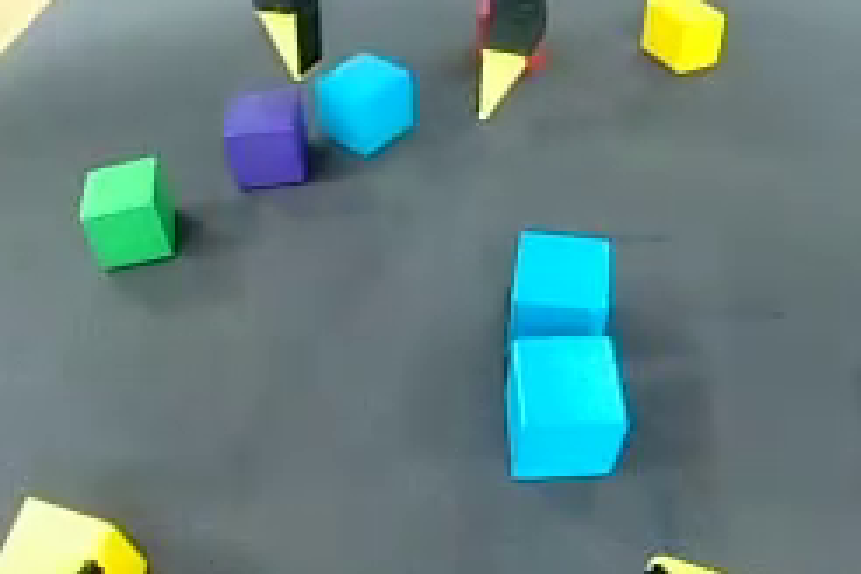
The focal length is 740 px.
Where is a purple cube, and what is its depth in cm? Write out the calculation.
Position in the image: (264, 127)
Edge pixels: (266, 92), (266, 187)
Size in the image = 187 - 92 = 95 px
Real size ~ 4.0 cm
Depth = focal length * real size / size in the image = 740 * 4.0 / 95 = 31.2 cm
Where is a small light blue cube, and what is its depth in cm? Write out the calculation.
Position in the image: (365, 99)
Edge pixels: (323, 130), (412, 74)
Size in the image = sqrt((412 - 323)**2 + (130 - 74)**2) = 105 px
Real size ~ 4.5 cm
Depth = focal length * real size / size in the image = 740 * 4.5 / 105 = 31.7 cm
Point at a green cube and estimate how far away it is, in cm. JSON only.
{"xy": [124, 197], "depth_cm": 26.5}
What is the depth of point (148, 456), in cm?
22.5
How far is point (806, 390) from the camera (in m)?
0.223
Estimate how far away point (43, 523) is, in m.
0.176
